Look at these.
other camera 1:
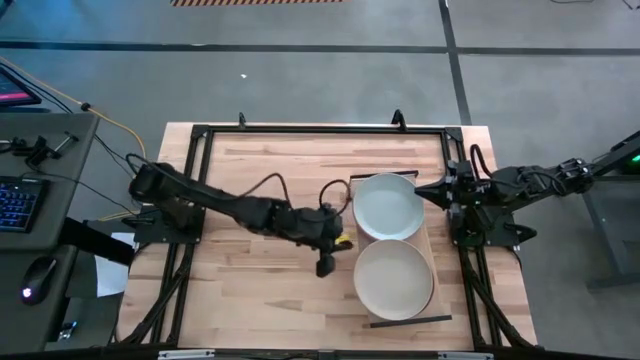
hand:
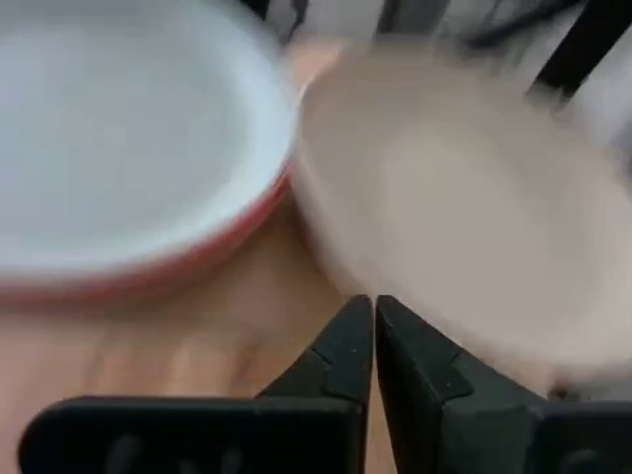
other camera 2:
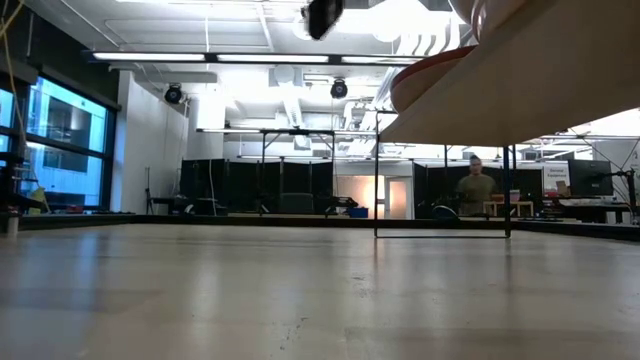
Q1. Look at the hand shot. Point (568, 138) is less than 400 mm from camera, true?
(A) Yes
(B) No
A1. (A)

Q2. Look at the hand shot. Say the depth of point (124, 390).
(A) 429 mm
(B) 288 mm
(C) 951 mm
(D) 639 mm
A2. (B)

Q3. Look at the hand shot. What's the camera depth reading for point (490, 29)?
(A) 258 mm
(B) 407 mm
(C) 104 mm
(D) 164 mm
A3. (B)

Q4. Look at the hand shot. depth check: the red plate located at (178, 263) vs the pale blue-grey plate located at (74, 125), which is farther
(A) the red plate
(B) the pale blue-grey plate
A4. (B)

